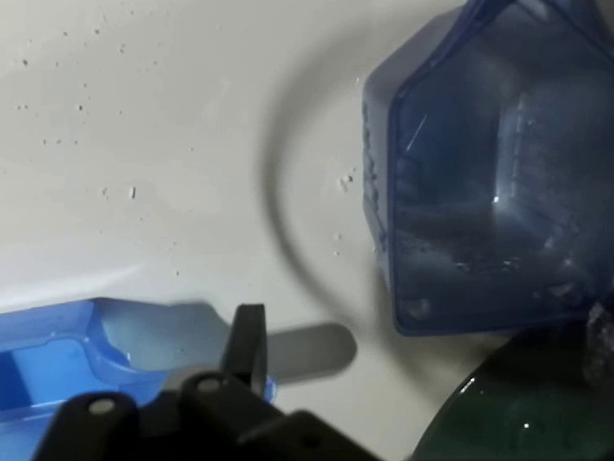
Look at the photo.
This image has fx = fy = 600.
Q1. Along the viewing direction, how far away is point (208, 238)? (Unit: cm)
A1. 22.4

Q2. distance from point (8, 245) to the washer @ (199, 157)? (Unit: cm)
A2. 7.7

Q3. What distance is the washer @ (199, 157) from the camera at? (Unit: cm)
A3. 21.4

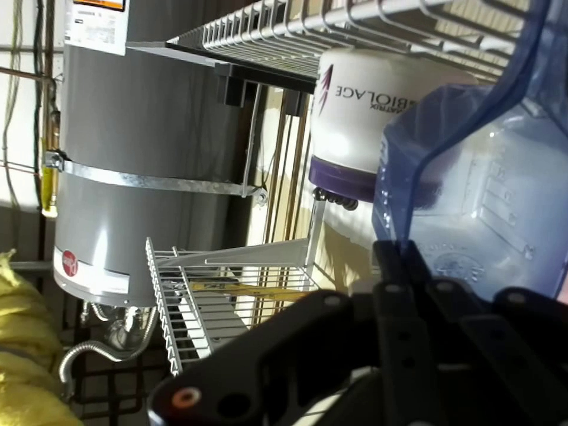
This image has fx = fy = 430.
Q4. Along the viewing direction, how far away is the pale-blue scoop @ (499, 189)? (Unit: cm)
A4. 16.3

Q5. distance from point (552, 257) to the pale-blue scoop @ (499, 189)? (Unit: cm)
A5. 3.2

Q6. What distance is point (15, 275) from the camera at? (Unit: cm)
A6. 161.4

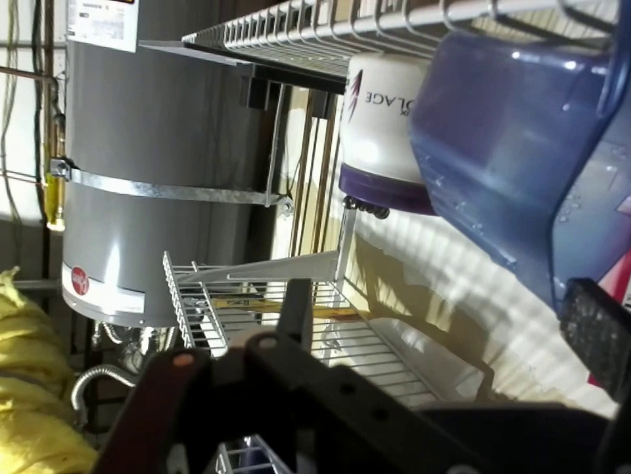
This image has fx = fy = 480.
Q7. Along the viewing direction, how far away is the wall @ (503, 315)? (Unit: cm)
A7. 56.9

Q8. distance from point (23, 322) to the wall @ (503, 315)? (Unit: cm)
A8. 155.2

Q9. What distance is point (70, 361) from the camera at? (Unit: cm)
A9. 163.9

